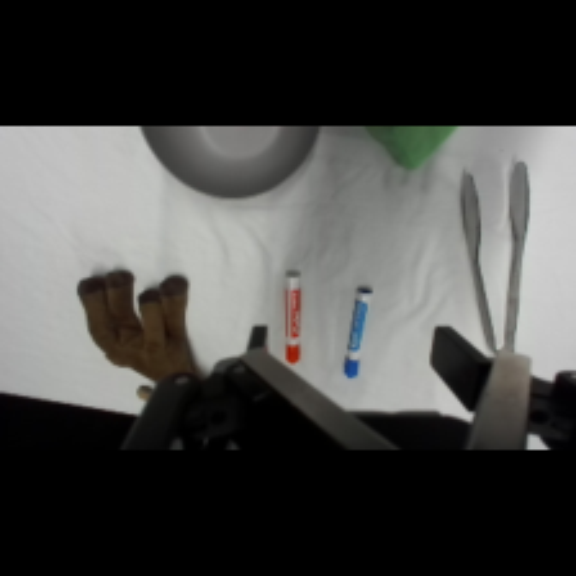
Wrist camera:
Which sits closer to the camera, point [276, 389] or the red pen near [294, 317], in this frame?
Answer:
point [276, 389]
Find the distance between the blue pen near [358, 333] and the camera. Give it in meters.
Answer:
0.401
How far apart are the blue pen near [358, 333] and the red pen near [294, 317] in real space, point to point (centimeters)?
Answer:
8.5
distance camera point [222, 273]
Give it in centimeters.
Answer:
40.1
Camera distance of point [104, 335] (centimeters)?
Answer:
39.4
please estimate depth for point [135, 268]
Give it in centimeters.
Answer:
40.6
